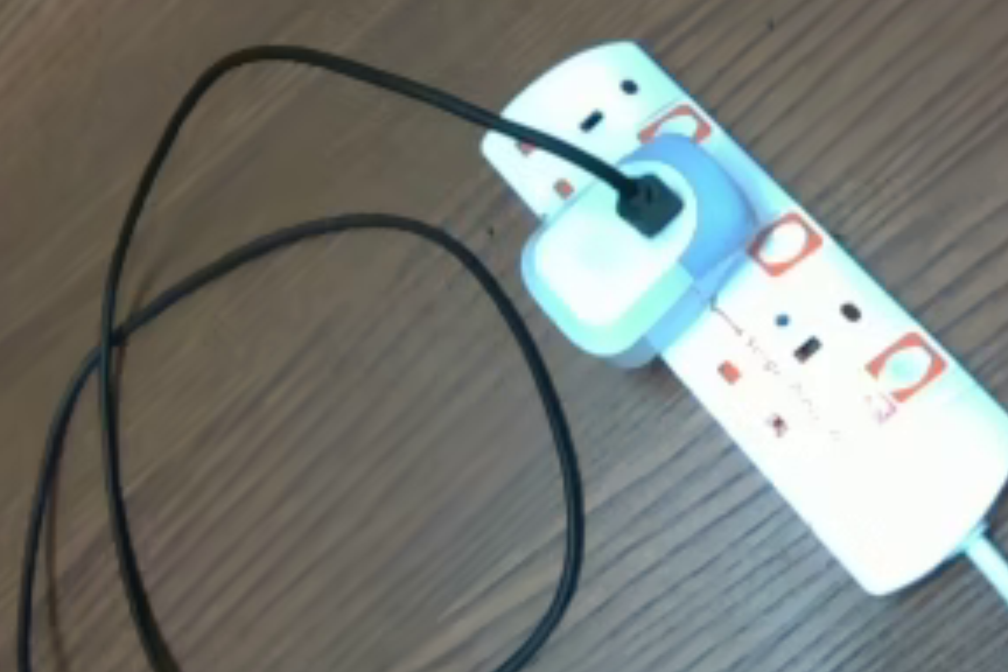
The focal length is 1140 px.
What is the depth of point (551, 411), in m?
0.398
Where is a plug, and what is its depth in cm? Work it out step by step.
Position in the image: (631, 253)
Endpoints: (560, 324), (726, 173)
Apparent size = sqrt((726 - 560)**2 + (324 - 173)**2) = 224 px
Actual size ~ 6.6 cm
Depth = focal length * actual size / apparent size = 1140 * 6.6 / 224 = 33.6 cm
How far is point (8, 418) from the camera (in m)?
0.483
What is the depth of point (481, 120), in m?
0.396
